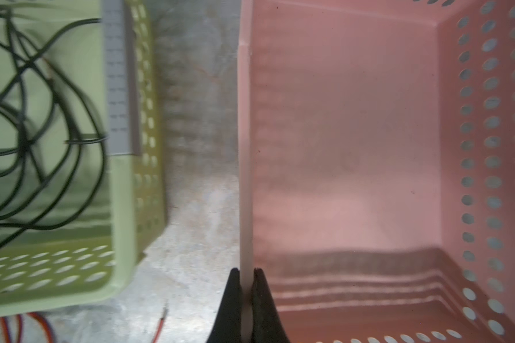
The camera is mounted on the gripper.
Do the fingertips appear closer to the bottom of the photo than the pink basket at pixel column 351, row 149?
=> Yes.
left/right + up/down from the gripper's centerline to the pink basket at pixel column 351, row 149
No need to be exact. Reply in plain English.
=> Just 10 cm to the right and 2 cm up.
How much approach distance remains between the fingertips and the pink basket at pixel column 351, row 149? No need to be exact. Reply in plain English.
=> 11 cm in the pointing direction.
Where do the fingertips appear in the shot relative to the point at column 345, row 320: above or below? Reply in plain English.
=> In the shot, the fingertips are above the point at column 345, row 320.
